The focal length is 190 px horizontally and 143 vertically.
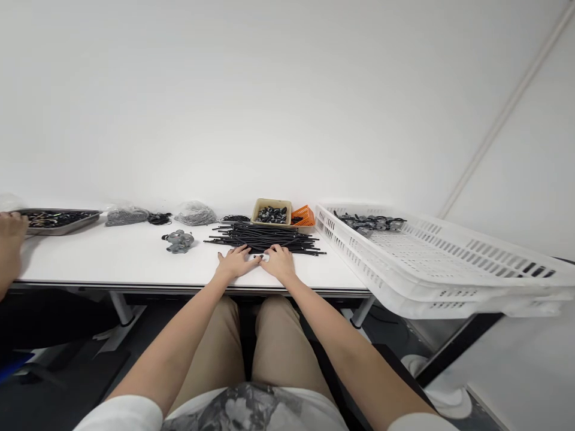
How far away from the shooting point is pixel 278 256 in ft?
1.669

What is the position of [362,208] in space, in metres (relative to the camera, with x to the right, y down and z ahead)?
(0.353, -0.045, 0.951)

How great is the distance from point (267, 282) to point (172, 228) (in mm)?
496

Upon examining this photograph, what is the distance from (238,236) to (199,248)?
13.5 centimetres

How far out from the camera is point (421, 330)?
116.9 cm

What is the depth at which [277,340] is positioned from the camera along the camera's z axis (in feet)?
1.695

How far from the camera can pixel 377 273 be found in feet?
1.552

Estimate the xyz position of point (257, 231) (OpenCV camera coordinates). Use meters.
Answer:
(-0.110, 0.076, 0.679)

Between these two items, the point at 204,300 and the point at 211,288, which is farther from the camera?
the point at 211,288

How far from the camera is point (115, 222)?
2.204 ft

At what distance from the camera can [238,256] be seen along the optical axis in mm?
498

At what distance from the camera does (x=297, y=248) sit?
25.35 inches

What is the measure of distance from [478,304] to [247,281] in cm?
48.2

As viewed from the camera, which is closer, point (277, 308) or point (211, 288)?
point (211, 288)

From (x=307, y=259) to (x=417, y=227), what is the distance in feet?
1.864

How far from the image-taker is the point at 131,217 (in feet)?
2.288

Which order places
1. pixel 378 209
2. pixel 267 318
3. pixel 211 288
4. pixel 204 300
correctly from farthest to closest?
pixel 378 209 > pixel 267 318 > pixel 211 288 > pixel 204 300

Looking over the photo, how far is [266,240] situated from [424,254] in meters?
0.571

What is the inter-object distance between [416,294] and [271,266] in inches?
12.18

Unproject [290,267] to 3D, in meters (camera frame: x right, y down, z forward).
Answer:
(0.006, 0.177, 0.493)

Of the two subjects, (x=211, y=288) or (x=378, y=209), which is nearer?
(x=211, y=288)

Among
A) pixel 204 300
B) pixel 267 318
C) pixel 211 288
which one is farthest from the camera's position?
pixel 267 318

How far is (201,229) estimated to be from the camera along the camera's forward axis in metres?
0.712
